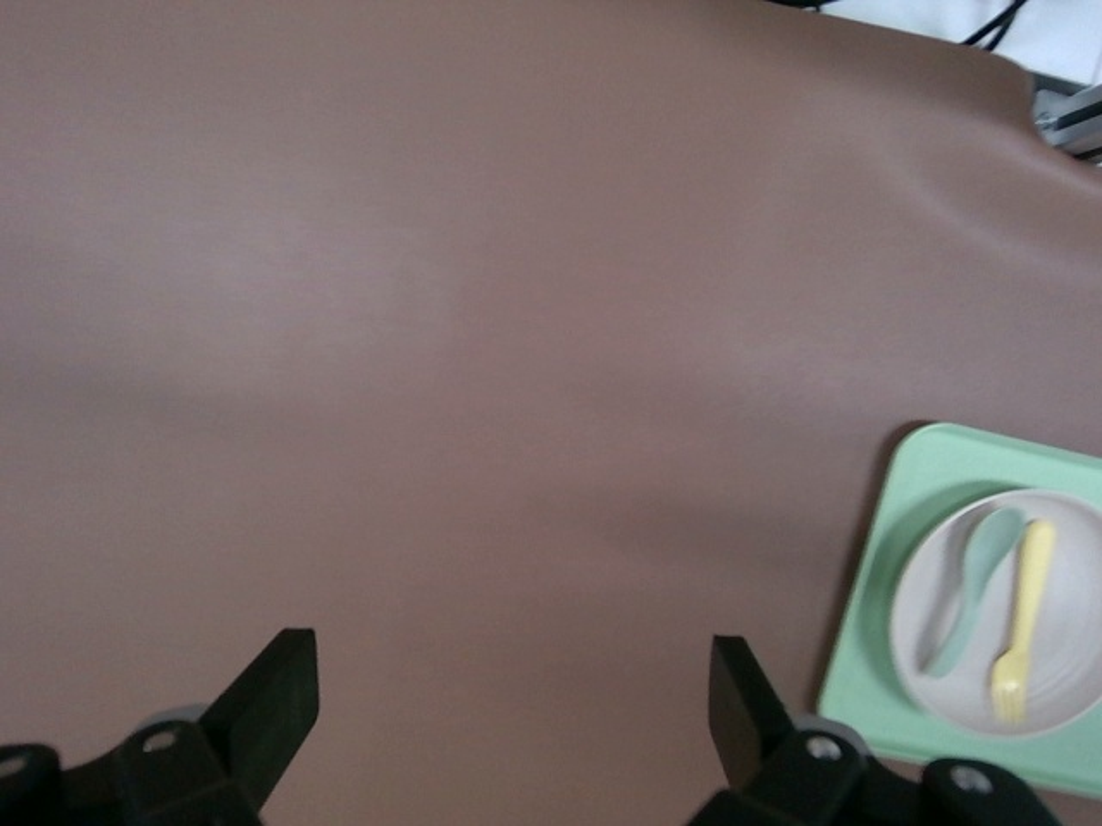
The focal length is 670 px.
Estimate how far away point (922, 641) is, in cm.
50.5
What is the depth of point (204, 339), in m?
0.468
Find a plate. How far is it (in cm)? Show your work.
Position in the image: (1064, 671)
Edges: (996, 496), (996, 735)
Apparent size = 735 - 496 = 239 px
Physical size ≈ 18.7 cm
Depth = focal length * physical size / apparent size = 670 * 18.7 / 239 = 52.4 cm
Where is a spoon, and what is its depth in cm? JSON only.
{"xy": [996, 534], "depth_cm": 49.4}
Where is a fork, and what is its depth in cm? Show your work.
Position in the image: (1035, 554)
Edges: (1003, 722), (1037, 520)
Apparent size = sqrt((1037 - 1003)^2 + (722 - 520)^2) = 205 px
Physical size ≈ 16.0 cm
Depth = focal length * physical size / apparent size = 670 * 16.0 / 205 = 52.3 cm
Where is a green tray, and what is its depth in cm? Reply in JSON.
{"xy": [947, 465], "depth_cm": 50.2}
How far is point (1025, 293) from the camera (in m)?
0.496
